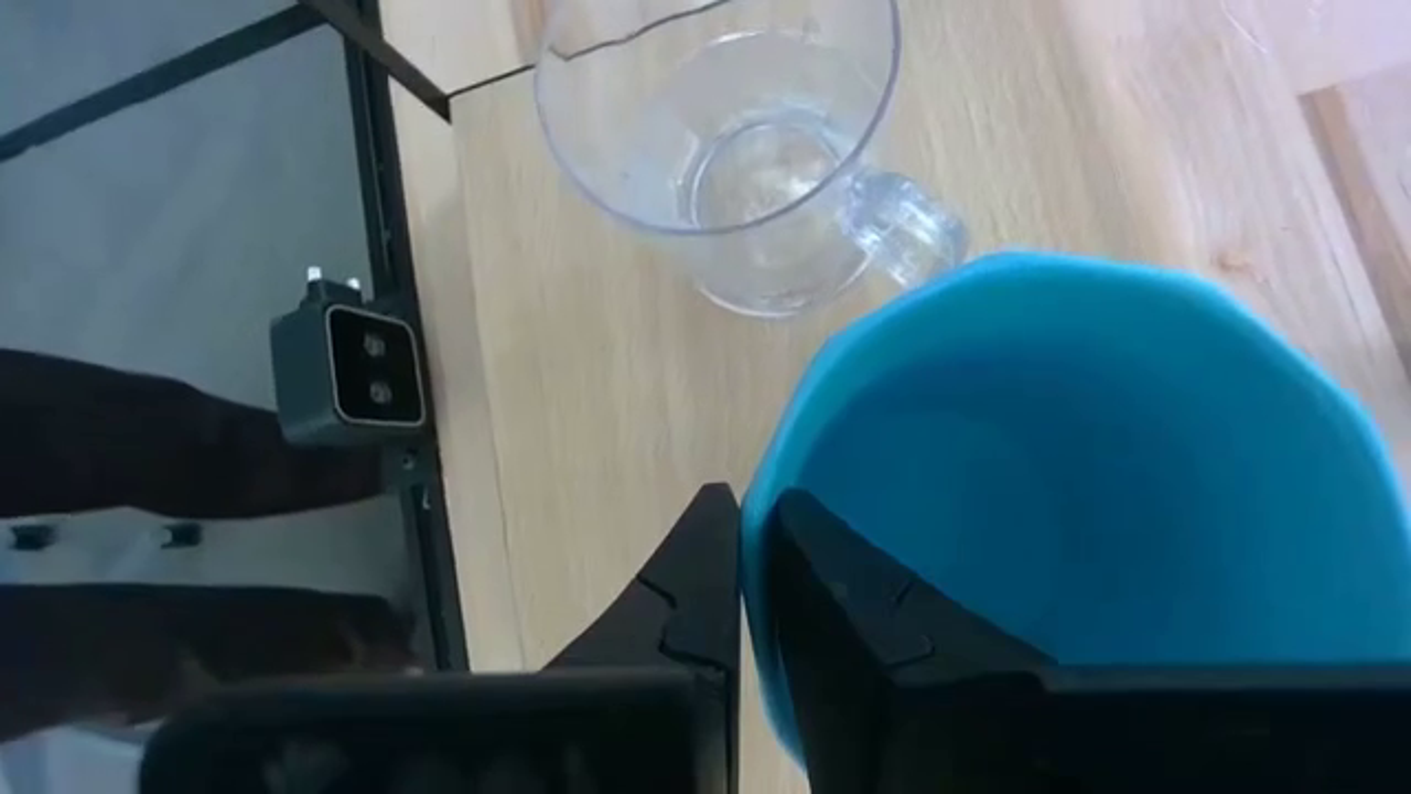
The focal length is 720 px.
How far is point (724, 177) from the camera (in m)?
0.222
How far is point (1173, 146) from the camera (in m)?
0.232
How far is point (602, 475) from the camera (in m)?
0.229
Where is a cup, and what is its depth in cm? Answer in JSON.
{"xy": [713, 100], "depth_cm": 22.6}
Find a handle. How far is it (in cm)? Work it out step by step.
Position in the image: (909, 234)
Endpoints: (872, 265), (927, 196)
Size in the image = sqrt((927 - 872)^2 + (265 - 196)^2) = 88 px
True size ≈ 2.5 cm
Distance = focal length * true size / size in the image = 720 * 2.5 / 88 = 20.5 cm
